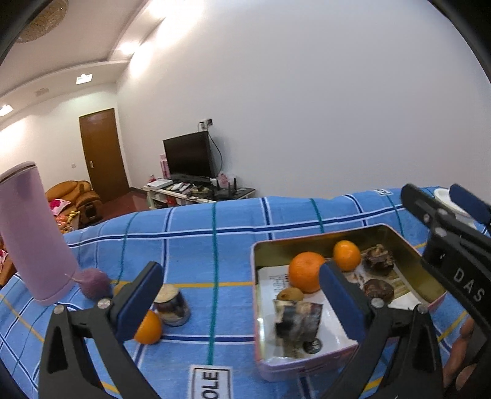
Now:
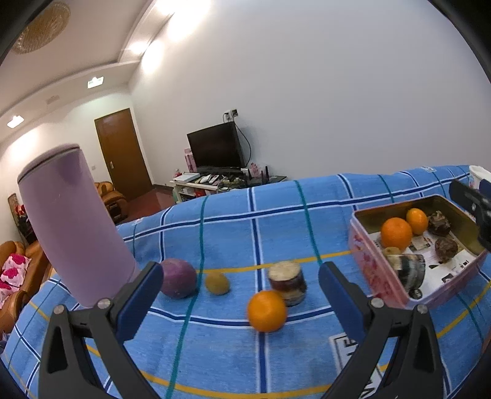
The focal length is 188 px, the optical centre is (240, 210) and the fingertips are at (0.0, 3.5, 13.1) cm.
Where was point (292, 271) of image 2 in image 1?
[169, 295]
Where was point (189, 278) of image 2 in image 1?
[101, 287]
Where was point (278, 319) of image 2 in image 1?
[149, 335]
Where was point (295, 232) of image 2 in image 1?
[202, 256]
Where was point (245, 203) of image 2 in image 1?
[162, 223]
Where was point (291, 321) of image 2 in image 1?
[167, 339]
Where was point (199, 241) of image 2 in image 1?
[121, 254]
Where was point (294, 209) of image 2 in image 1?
[204, 232]
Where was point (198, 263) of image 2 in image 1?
[117, 274]
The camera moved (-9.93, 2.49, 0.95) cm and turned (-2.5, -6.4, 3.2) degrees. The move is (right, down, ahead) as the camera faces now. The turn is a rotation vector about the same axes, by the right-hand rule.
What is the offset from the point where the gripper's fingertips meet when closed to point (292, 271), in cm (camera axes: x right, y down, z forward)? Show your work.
Same point in image 1: (169, 295)
Lens distortion: too large to triangulate
Depth ≈ 17.2 cm
Right of the camera ≈ 5.1 cm
Down from the camera ≈ 5.9 cm
From the fingertips = (right, down, depth) − fingertips = (5.1, 5.9, 17.2) − (0.0, 3.5, 13.1) = (5.1, 2.4, 4.1) cm
Between the fingers? no
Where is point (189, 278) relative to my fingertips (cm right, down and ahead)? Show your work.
Same point in image 1: (101, 287)
Lens distortion: too large to triangulate
Depth ≈ 19.9 cm
Right of the camera ≈ -5.7 cm
Down from the camera ≈ 7.8 cm
From the fingertips = (right, down, depth) − fingertips = (-5.7, 7.8, 19.9) − (0.0, 3.5, 13.1) = (-5.7, 4.3, 6.8) cm
Between the fingers? no
